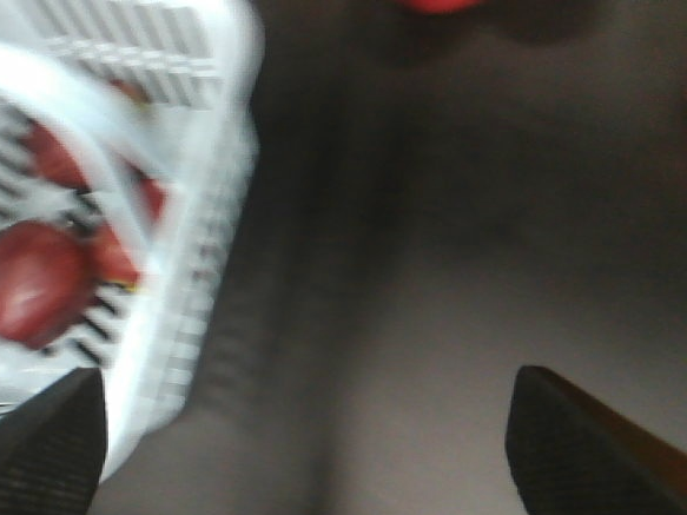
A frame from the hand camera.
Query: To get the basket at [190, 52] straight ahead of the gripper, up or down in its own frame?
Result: up
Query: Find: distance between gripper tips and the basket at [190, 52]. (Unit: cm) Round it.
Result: 31
